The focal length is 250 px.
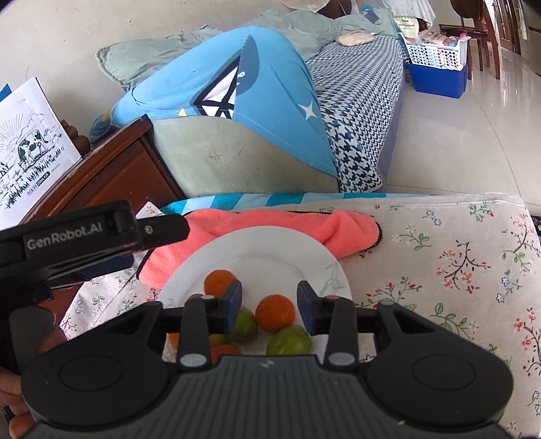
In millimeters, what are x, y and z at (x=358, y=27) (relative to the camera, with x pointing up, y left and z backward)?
(1261, -581, -1130)

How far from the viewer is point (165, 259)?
29.7 cm

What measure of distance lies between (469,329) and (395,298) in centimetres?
7.3

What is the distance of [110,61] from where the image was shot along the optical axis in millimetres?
512

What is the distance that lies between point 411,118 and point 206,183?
3.725ft

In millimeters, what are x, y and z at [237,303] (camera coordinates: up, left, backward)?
(-37, 14, -117)

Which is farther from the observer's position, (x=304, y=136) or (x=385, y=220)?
(x=304, y=136)

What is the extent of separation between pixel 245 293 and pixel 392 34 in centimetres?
171.5

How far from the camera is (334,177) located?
0.34 metres

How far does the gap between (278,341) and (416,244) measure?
158 mm

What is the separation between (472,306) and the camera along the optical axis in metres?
0.15

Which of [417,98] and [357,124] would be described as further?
[417,98]

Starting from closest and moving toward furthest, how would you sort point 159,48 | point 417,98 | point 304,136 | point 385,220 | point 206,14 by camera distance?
point 385,220 < point 304,136 < point 159,48 < point 206,14 < point 417,98

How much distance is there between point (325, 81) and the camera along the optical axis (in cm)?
55.4

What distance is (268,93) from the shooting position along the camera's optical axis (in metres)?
0.26

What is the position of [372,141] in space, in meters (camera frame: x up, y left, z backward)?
(0.204, -0.252, -0.536)

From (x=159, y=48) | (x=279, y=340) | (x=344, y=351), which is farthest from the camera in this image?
(x=159, y=48)

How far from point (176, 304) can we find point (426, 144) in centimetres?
105.8

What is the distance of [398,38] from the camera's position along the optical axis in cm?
106.9

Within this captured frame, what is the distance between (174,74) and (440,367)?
39.6 cm

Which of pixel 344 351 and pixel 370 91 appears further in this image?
pixel 370 91

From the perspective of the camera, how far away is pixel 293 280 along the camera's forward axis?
22.3 cm

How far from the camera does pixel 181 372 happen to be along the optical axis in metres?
0.05
